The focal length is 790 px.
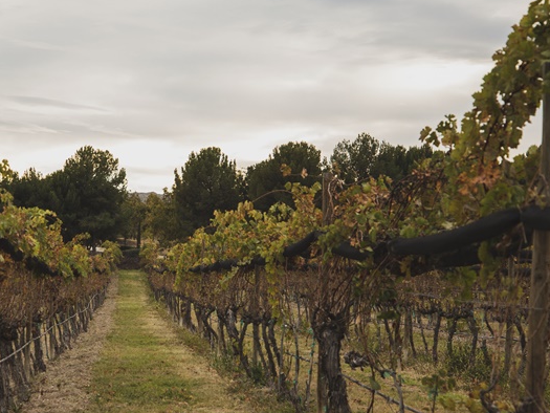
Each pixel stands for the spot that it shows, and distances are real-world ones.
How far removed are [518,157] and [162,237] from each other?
2166 inches

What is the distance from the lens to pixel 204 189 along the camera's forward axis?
5693cm

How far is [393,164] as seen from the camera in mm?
49455

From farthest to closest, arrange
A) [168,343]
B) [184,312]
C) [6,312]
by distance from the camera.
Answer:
[184,312]
[168,343]
[6,312]

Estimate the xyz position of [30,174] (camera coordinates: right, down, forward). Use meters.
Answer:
(-18.11, -2.40, 56.65)

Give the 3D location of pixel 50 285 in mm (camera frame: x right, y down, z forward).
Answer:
(-5165, 1836, 17629)

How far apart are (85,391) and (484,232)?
10387mm

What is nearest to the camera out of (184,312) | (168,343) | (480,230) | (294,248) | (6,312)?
(480,230)

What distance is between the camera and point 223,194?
5668 cm

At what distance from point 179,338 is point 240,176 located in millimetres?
34860

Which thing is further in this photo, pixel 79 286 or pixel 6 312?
pixel 79 286

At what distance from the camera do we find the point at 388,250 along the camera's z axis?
6.91m

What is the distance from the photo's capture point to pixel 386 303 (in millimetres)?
7869

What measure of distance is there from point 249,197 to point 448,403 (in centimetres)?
4556

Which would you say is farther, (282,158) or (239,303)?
(282,158)

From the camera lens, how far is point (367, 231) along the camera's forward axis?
7.52 meters

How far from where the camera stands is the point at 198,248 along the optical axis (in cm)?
1866

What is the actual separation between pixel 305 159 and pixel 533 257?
49.6 m

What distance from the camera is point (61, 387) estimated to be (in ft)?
47.4

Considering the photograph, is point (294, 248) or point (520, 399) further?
point (294, 248)

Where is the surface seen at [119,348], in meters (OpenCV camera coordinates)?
(-4.10, 3.78, 20.47)

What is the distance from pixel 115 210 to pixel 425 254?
175 feet

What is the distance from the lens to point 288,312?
13.4 meters
